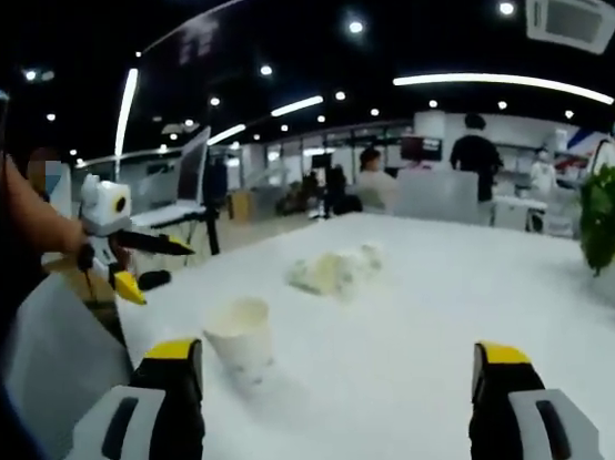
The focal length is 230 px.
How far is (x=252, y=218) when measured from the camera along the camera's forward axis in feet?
18.53

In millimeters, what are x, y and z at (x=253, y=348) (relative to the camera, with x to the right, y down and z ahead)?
(-50, 104, 186)

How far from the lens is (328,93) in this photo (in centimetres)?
430.7

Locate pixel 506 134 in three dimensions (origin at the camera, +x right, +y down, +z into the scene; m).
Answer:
(3.963, -2.058, 3.218)

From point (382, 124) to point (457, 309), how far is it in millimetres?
5802

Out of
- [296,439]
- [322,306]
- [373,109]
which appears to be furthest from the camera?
[373,109]

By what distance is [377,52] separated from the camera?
260.4 cm

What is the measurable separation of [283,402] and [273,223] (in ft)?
17.15

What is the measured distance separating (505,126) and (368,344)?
5.40m

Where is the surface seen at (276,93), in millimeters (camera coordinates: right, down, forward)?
(-683, -2755, 4171)

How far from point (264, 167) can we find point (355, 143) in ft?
7.68

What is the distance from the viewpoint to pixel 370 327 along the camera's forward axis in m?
0.32

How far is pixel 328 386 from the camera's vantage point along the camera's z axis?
0.22 metres

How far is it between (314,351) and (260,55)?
12.231ft

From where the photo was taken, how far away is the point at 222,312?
22.9 centimetres

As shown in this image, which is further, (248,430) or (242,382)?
(242,382)

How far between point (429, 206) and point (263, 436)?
3.850ft

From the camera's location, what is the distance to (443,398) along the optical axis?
0.543ft

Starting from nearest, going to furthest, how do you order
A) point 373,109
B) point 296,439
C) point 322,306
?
1. point 296,439
2. point 322,306
3. point 373,109

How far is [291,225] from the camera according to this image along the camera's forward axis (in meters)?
4.97

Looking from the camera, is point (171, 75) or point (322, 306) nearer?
point (322, 306)

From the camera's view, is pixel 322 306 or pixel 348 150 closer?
pixel 322 306

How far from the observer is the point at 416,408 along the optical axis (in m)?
0.16
